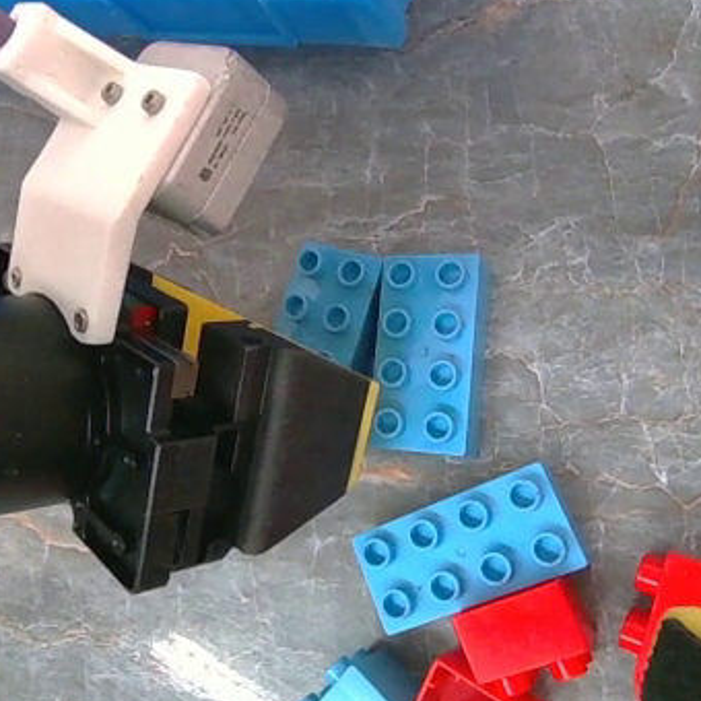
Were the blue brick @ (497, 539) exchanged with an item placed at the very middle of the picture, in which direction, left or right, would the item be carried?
right
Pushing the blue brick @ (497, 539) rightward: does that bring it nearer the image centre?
no
